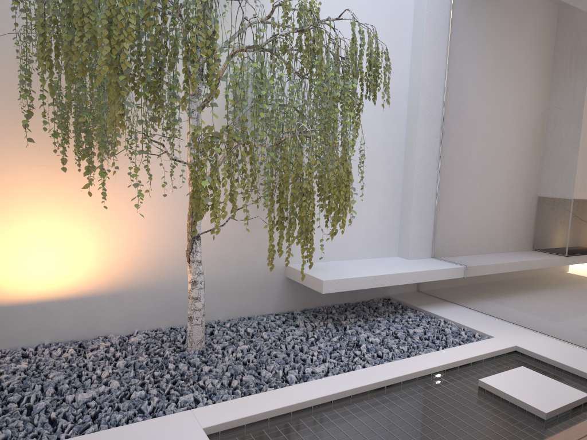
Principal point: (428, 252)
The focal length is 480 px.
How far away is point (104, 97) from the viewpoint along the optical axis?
205 cm

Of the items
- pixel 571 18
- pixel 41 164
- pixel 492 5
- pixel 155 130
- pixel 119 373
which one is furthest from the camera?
pixel 492 5

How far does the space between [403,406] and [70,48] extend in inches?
90.9

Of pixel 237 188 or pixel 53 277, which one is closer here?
pixel 237 188

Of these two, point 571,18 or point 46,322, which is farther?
point 571,18

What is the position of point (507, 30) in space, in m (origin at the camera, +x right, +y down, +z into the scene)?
(0.61, -1.84, 3.99)

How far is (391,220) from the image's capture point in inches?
186

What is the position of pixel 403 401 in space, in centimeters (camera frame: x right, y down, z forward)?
(-12, 82, 267)

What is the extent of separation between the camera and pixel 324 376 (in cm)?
285

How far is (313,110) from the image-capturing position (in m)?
3.72

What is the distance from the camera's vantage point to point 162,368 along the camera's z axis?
2927mm

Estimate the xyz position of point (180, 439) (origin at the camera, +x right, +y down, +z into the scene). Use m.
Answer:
(-1.06, 0.81, 2.09)

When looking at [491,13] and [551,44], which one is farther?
[491,13]

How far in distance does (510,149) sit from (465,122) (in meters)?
0.63

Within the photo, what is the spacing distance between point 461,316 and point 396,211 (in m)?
1.25

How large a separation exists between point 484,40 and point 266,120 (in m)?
2.17

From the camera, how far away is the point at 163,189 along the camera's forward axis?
342cm

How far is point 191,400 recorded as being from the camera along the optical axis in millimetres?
2478

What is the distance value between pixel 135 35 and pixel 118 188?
172cm

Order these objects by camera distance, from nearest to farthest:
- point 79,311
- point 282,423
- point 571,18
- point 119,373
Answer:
point 282,423 < point 119,373 < point 79,311 < point 571,18

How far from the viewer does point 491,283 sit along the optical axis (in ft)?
13.9

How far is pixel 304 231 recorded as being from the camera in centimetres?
260

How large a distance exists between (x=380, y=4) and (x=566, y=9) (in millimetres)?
1663
